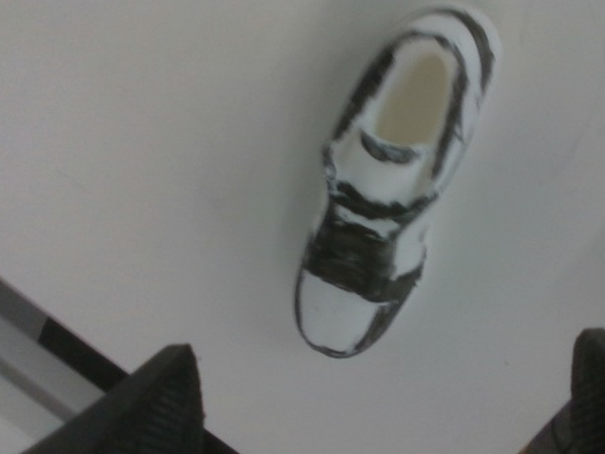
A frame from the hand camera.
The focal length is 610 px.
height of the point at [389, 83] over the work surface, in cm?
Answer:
5.4 centimetres
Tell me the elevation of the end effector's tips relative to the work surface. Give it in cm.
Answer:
17.8 centimetres
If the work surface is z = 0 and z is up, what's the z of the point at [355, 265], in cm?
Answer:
4.8 centimetres
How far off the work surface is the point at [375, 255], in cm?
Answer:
5.2 centimetres
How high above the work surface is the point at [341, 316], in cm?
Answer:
4.0 centimetres
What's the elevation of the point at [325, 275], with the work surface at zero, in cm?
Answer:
4.5 centimetres
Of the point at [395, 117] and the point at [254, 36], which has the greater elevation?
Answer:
The point at [395, 117]
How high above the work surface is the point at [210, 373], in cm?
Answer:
0.0 centimetres
